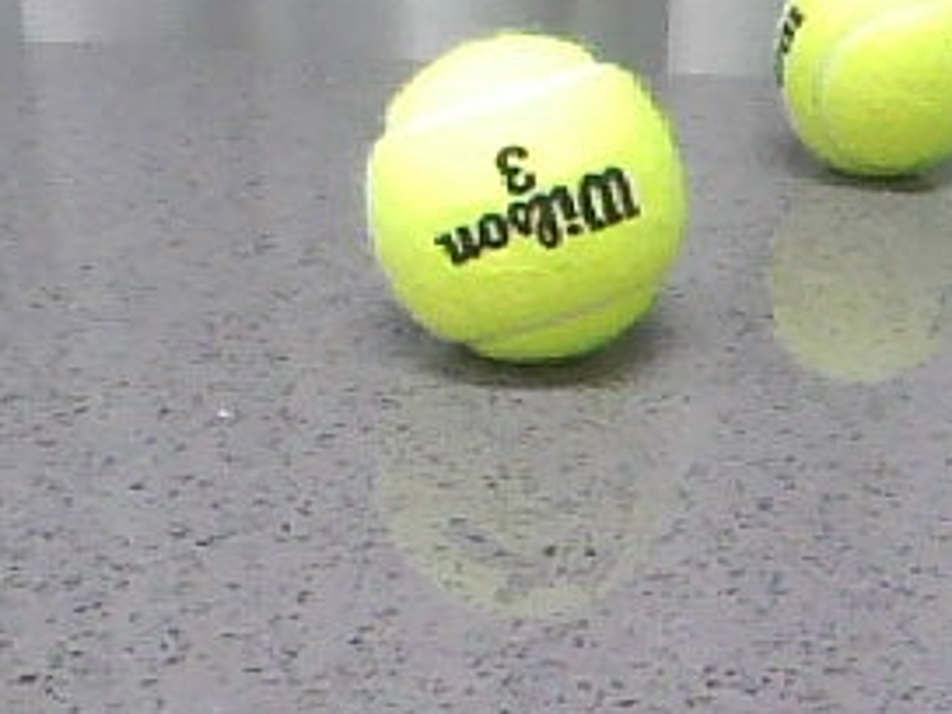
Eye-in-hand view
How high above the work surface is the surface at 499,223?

around 37 millimetres

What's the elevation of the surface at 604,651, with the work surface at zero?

around 0 millimetres

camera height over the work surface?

around 143 millimetres

